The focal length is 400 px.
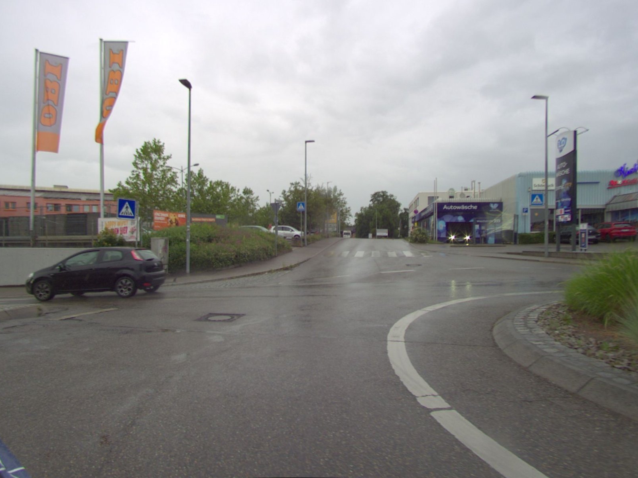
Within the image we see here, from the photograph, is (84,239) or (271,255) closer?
(84,239)

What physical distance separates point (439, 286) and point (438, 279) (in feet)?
5.68

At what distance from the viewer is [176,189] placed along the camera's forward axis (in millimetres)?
39669

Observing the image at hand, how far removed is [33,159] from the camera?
17.3 meters

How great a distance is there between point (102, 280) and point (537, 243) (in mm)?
34918

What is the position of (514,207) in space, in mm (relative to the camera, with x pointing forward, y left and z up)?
(37624, -18009, 2803)

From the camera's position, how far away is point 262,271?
17.5 m

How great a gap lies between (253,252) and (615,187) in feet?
108

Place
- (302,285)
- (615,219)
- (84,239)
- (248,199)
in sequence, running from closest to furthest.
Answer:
(302,285), (84,239), (615,219), (248,199)

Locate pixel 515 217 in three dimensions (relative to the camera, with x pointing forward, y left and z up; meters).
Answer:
(37.57, -18.05, 1.91)

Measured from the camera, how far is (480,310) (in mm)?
8375

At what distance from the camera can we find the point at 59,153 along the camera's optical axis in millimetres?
17534

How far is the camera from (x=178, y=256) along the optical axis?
11.1 meters

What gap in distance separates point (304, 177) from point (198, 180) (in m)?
21.5

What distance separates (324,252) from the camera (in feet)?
91.4

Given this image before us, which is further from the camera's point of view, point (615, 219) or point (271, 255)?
point (615, 219)

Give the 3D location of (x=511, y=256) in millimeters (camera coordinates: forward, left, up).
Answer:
(21946, -10306, -916)

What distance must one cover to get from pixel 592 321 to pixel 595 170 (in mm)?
35675

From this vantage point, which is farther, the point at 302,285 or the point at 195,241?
the point at 195,241

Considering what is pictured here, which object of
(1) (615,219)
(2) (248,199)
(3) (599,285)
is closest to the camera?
(3) (599,285)

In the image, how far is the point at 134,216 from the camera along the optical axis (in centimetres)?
1565

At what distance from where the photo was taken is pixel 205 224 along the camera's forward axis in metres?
23.5

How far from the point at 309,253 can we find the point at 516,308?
1906 cm
